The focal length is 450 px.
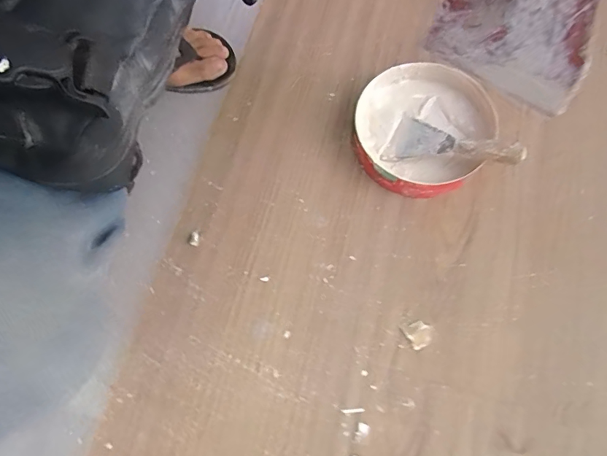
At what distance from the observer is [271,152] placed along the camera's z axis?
61.2 centimetres

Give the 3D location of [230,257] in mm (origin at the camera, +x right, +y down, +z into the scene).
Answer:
(-92, 36, 561)

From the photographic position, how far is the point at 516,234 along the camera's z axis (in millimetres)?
569

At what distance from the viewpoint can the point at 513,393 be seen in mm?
507

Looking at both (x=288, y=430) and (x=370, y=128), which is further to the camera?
(x=370, y=128)

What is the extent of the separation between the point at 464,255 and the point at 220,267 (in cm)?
30.2

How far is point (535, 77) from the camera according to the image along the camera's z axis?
0.35 metres

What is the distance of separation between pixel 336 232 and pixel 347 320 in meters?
0.11

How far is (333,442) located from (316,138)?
1.241 ft

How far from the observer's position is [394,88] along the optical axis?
622 millimetres

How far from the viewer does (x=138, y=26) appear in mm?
226

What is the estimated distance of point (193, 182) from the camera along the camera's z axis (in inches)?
23.38

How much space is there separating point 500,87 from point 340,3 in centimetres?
40.8

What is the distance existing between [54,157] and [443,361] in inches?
18.12

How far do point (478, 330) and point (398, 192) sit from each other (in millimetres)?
192

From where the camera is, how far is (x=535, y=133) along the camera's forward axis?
1.979 ft

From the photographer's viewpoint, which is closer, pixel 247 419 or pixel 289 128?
pixel 247 419

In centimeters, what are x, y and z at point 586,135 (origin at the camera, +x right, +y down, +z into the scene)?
(39.1, -12.9, 61.5)

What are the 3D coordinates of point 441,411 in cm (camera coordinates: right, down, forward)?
(15.2, 20.2, 50.2)

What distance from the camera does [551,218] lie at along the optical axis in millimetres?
575

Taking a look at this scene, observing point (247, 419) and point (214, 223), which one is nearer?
point (247, 419)
